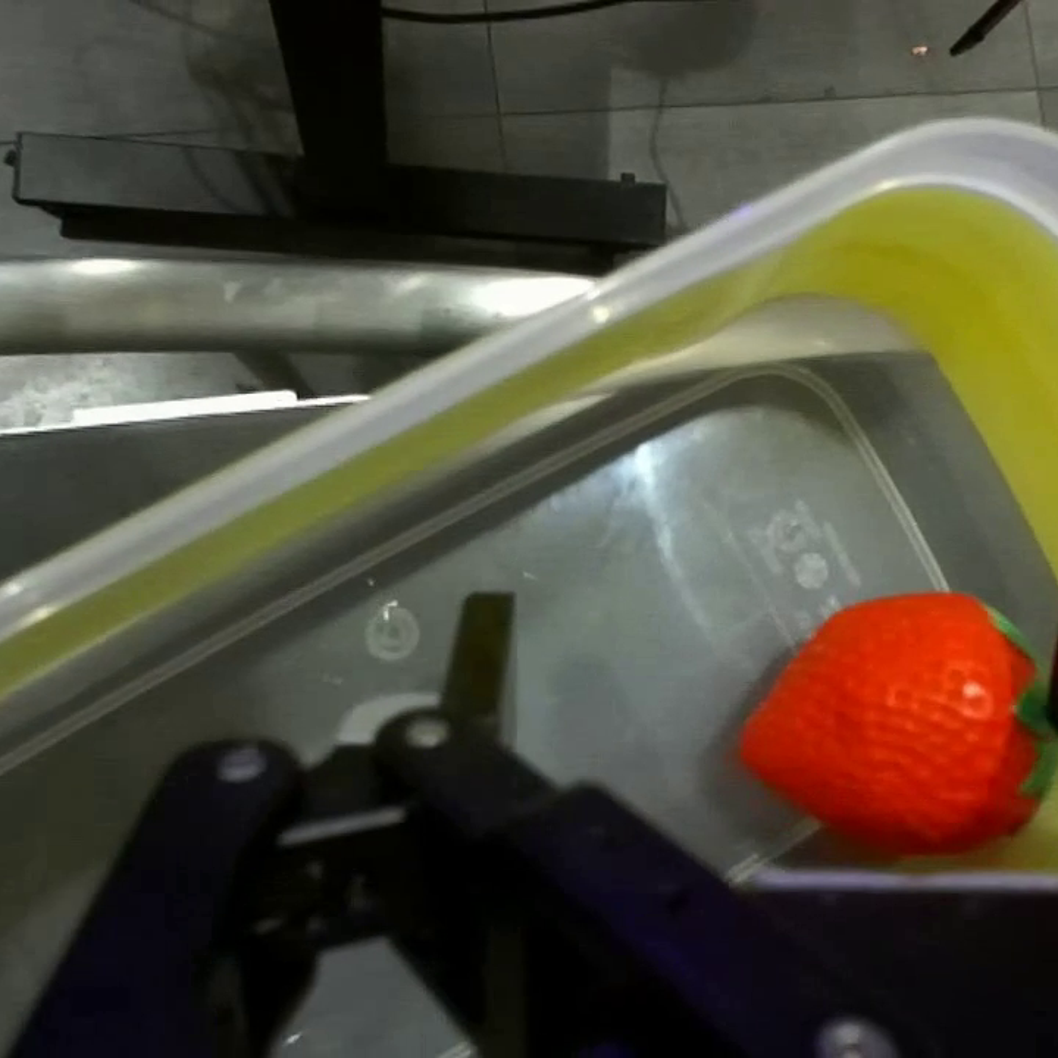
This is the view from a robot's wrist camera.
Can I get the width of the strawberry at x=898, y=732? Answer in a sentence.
The real width of the strawberry at x=898, y=732 is roughly 4.2 cm.
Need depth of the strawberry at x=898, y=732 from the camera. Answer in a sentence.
The photo places the strawberry at x=898, y=732 at a depth of 16.4 cm.
